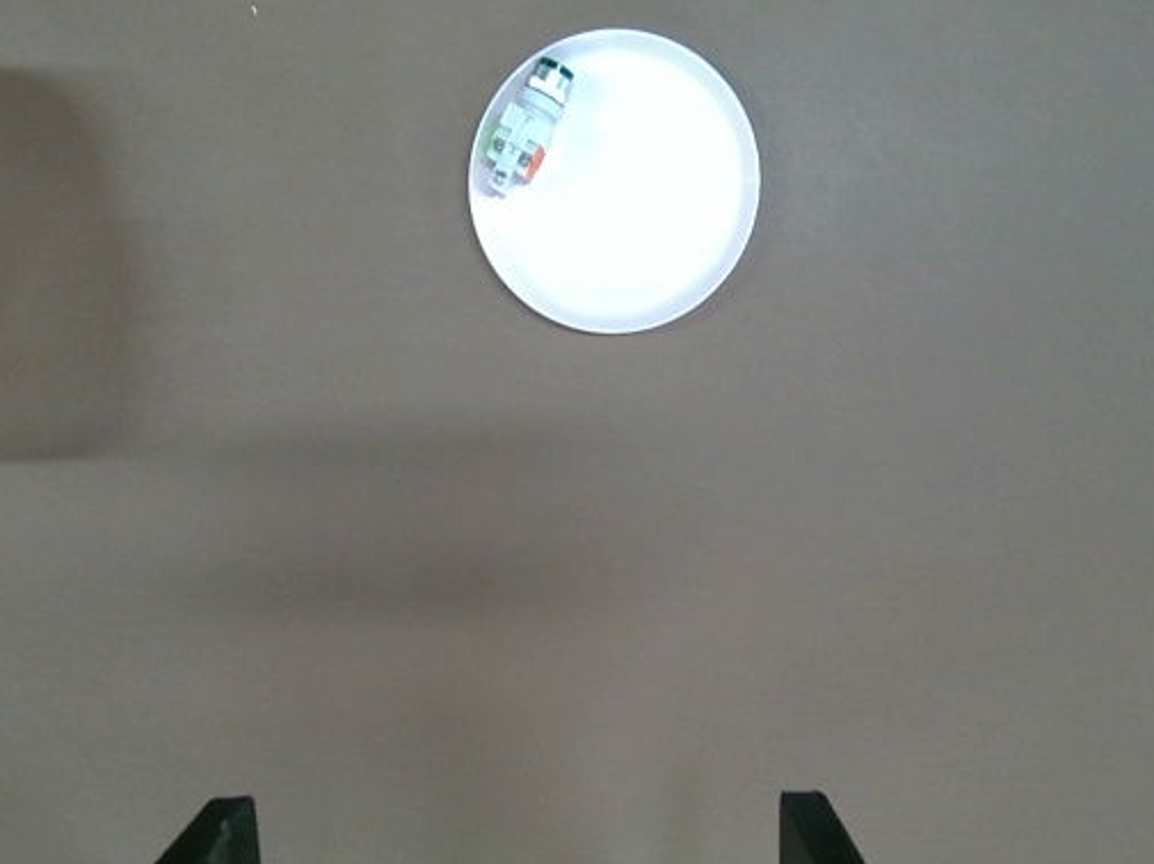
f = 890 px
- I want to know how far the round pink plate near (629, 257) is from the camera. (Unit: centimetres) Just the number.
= 57.9
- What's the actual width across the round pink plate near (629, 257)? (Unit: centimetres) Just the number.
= 18.5
